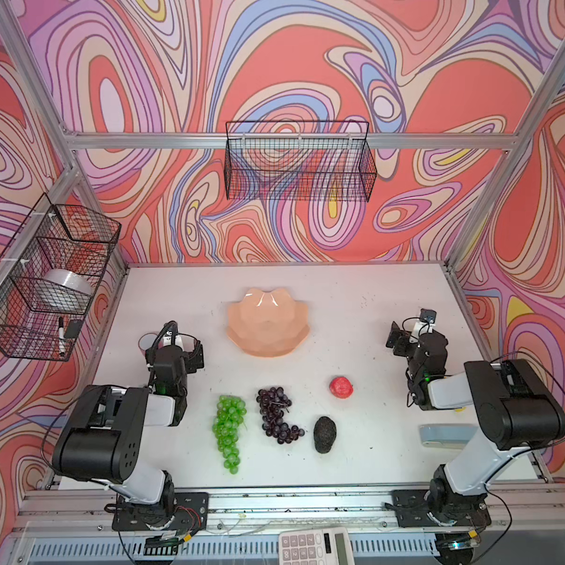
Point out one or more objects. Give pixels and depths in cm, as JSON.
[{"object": "purple fake grape bunch", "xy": [273, 403], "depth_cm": 86.2}, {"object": "green fake grape bunch", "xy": [230, 409], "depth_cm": 84.8}, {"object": "red fake apple", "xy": [341, 387], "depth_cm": 89.2}, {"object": "dark fake avocado", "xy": [325, 429], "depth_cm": 81.6}, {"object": "silver tape roll", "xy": [63, 282], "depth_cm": 74.6}, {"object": "peach scalloped fruit bowl", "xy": [262, 322], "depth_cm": 107.6}]
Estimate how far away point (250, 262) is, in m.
1.28
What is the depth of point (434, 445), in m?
0.83
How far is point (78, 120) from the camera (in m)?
0.88
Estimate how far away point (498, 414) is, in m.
0.49
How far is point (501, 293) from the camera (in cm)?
101.6
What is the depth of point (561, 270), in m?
0.80
